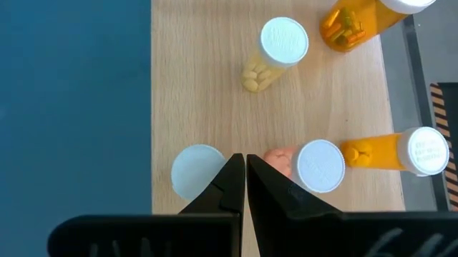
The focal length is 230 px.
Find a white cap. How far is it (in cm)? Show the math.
Location: (283, 38)
Edges: (265, 24), (300, 59)
Size in pixels = √((300 - 265)² + (59 - 24)²) = 49 px
Actual size ≈ 2.6 cm
Distance = focal length · actual size / size in pixels = 230 · 2.6 / 49 = 12.2 cm
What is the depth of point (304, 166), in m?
0.115
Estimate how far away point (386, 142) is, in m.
0.142
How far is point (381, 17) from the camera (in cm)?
15.2
